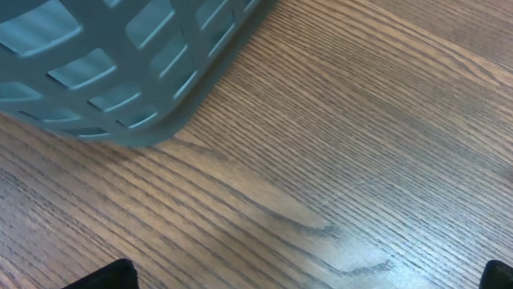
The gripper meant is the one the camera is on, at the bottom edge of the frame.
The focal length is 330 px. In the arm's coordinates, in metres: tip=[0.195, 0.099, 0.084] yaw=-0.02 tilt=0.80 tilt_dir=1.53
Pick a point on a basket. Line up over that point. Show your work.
Basket: pixel (126, 63)
Spot straight below the gripper: (298, 279)
Error right in the image ≈ -0.068 m
Error up in the image ≈ 0.078 m
Image right, in the arm's axes = (cos(yaw), sin(yaw)) = (cos(-0.02), sin(-0.02)) = (1.000, -0.020)
Image up, in the arm's axes = (-sin(yaw), cos(yaw)) = (0.020, 1.000)
Move = error right × image right + error up × image up = -0.068 × (1.000, -0.020) + 0.078 × (0.020, 1.000) = (-0.066, 0.079) m
Target = tip + move = (0.195, 0.099) + (-0.066, 0.079) = (0.129, 0.178) m
Distance to move = √((-0.066)² + 0.079²) = 0.103 m
Lined up already (within 0.02 m)? 0.103 ≥ 0.02, so no
